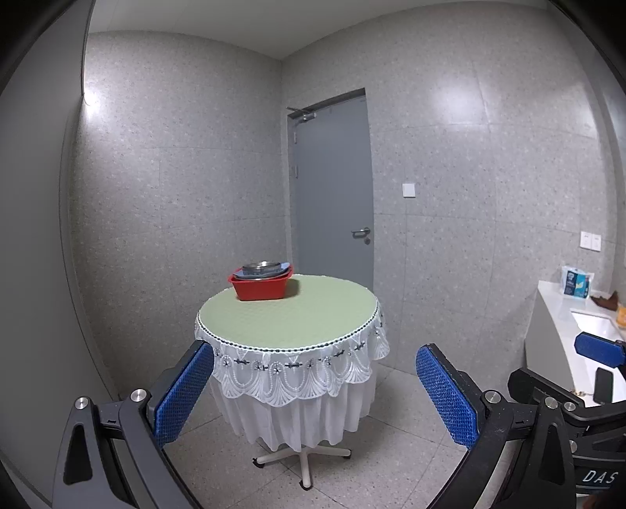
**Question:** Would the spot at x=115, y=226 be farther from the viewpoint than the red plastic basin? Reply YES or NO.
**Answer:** YES

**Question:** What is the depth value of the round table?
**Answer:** 74 cm

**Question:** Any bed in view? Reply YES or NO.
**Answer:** NO

